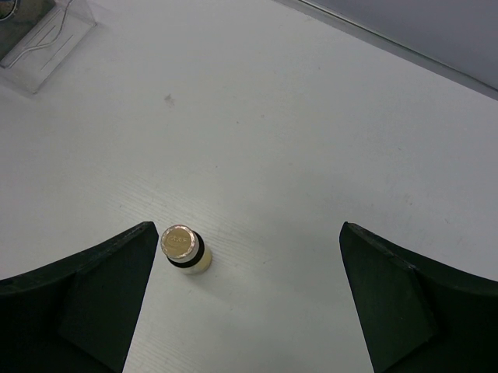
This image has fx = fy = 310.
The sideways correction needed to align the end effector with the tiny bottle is 5 cm left.
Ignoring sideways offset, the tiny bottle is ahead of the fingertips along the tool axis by 4 cm.
